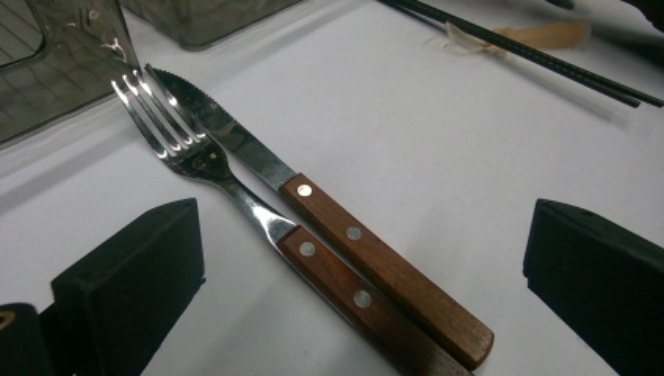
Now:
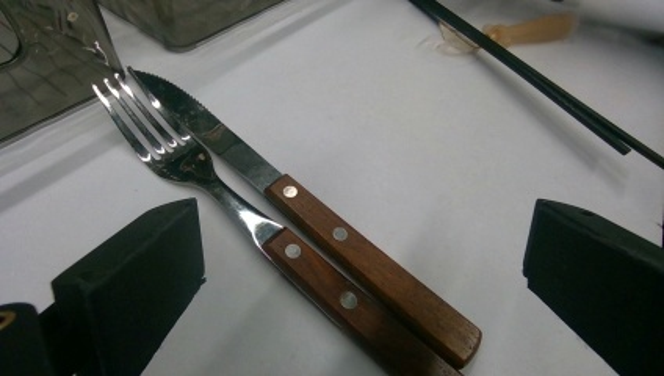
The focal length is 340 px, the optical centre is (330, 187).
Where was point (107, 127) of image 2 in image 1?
[124, 123]
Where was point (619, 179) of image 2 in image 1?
[630, 186]
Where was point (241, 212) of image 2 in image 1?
[256, 209]
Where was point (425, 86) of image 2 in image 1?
[437, 90]
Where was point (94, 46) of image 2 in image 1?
[113, 43]
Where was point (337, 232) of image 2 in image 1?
[351, 232]
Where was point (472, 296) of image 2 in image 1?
[483, 299]
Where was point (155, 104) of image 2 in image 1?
[172, 101]
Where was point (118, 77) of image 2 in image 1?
[136, 74]
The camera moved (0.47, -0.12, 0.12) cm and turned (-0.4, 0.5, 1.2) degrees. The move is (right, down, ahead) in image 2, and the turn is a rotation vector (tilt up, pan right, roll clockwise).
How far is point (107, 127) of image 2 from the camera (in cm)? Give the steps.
Same point in image 1: (124, 123)
Lens distortion: small
With the camera's turn undone = (124, 123) rotated by (0.4, -0.5, -1.2) degrees = (118, 125)
Parallax in x = 118 - 107 = 11 px
Pixels from centre = 118 - 330 = -212 px
Depth = (focal length · move right - pixels from centre · move ahead) / parallax = (340 · 0.47 - (-212) · 0.12) / 11 = (159.8 - (-25.44)) / 11 = 185.24 / 11 = 16.8 cm
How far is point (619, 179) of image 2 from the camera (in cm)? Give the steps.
Same point in image 1: (630, 186)
Lens distortion: small
With the camera's turn undone = (630, 186) rotated by (0.4, -0.5, -1.2) degrees = (625, 177)
Parallax in x = 625 - 619 = 6 px, too small to triangulate
Depth by eye ≈ 18.7 cm
